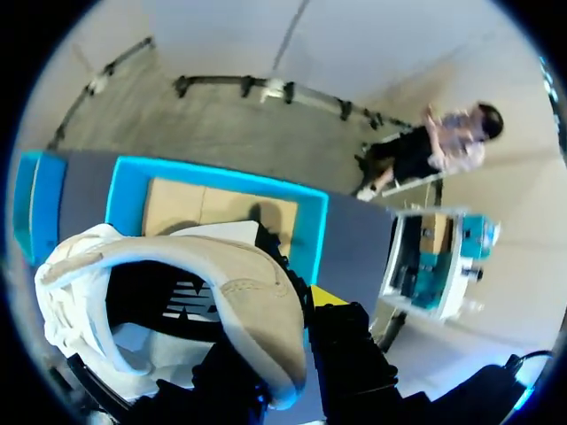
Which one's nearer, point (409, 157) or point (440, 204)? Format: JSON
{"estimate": "point (409, 157)"}
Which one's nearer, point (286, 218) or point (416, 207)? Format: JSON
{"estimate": "point (286, 218)"}
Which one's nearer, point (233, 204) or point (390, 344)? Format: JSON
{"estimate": "point (233, 204)"}
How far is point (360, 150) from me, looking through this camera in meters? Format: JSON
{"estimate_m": 1.44}
